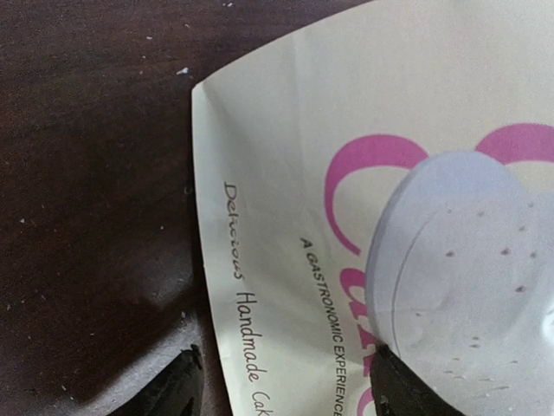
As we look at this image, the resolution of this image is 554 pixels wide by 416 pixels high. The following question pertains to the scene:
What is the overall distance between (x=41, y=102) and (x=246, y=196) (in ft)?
0.281

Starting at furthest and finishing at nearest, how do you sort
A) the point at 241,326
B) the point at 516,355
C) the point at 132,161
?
the point at 241,326 → the point at 132,161 → the point at 516,355

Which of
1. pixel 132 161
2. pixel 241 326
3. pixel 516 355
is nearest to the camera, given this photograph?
pixel 516 355

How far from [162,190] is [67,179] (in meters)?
0.038

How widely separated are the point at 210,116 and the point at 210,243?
5.1 cm

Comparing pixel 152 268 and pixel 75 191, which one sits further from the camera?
pixel 152 268

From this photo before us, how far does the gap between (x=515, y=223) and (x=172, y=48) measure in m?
0.137

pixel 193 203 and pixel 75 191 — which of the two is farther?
pixel 193 203

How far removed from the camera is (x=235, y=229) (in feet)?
0.375

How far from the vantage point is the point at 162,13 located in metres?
0.097

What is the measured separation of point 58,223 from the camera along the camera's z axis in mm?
80

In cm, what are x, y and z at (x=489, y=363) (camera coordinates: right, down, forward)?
(6.8, 4.9, 7.2)

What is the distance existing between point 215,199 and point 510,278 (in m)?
0.107

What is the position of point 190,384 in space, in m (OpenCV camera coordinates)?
(-0.031, 0.054, 0.081)

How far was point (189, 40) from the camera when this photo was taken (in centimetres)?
10.7

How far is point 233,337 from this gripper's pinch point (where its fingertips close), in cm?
3.5

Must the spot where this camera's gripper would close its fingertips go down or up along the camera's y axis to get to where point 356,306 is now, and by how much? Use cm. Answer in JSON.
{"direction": "up", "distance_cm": 2.2}

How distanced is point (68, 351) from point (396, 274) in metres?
0.120

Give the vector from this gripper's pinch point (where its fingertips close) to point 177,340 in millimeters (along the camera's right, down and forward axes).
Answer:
(-47, 0, 18)

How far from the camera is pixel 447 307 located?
0.076 m

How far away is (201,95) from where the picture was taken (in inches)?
4.22

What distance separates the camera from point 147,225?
0.102 m

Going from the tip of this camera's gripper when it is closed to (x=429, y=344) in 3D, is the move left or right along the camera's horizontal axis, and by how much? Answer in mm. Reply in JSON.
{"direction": "right", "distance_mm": 47}

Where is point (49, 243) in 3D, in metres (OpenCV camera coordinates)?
(-0.082, 0.009, 0.078)

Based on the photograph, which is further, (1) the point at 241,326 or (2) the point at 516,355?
(1) the point at 241,326

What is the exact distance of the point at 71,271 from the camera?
0.273ft

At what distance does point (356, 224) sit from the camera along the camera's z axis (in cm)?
8.5
